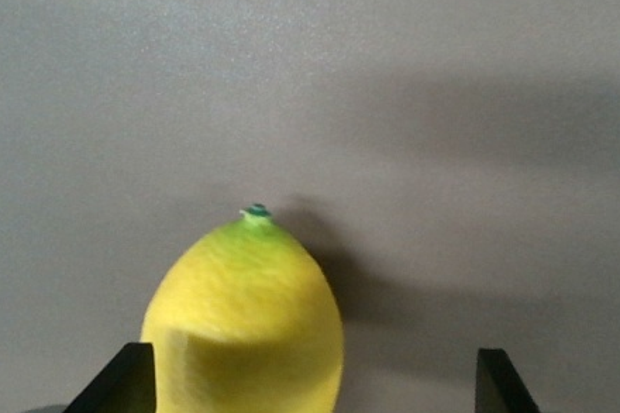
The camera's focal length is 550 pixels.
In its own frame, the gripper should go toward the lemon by 2cm left and 2cm up.
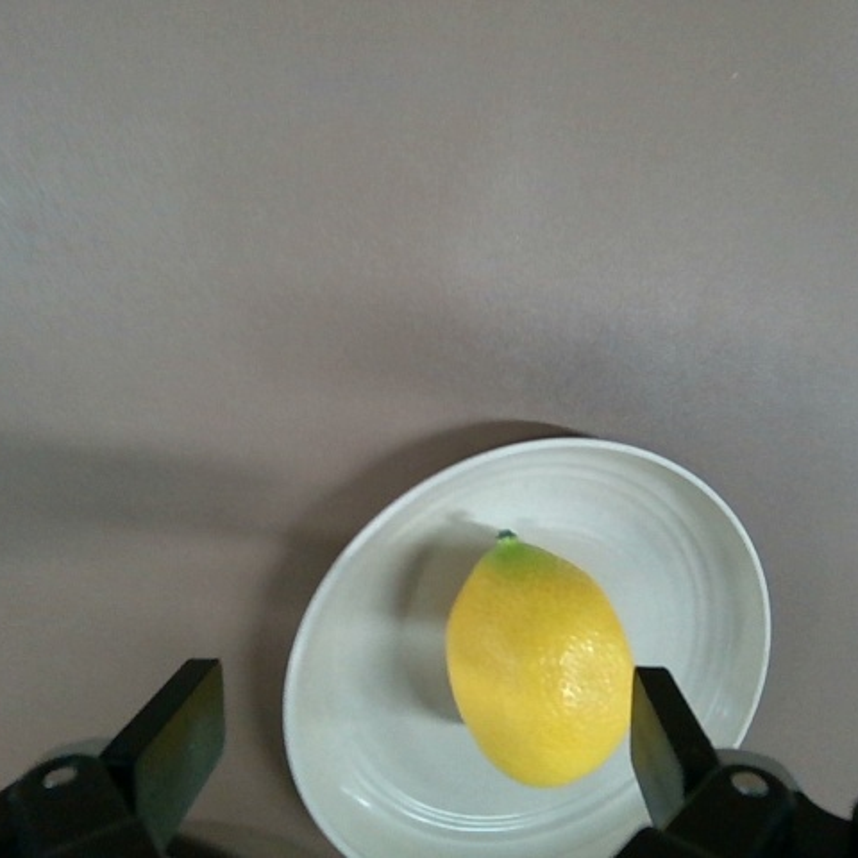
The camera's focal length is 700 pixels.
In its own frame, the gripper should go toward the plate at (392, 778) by 2cm left and 8cm down.
